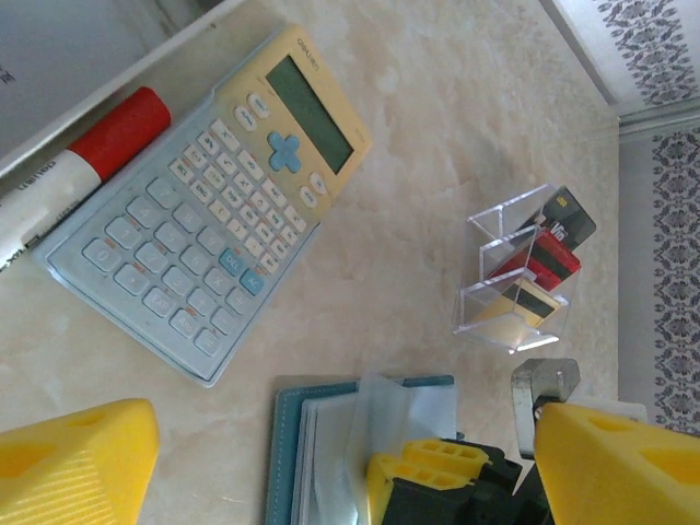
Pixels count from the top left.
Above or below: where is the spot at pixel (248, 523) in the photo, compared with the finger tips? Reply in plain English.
The spot at pixel (248, 523) appears below the finger tips in the photo.
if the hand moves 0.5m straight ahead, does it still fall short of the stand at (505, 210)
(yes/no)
no
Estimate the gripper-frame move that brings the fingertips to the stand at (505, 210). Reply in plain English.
Move the gripper 0.124m right, 0.035m down and 0.250m forward.
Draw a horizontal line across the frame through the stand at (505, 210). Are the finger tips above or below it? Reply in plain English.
In the frame, the finger tips are below the stand at (505, 210).
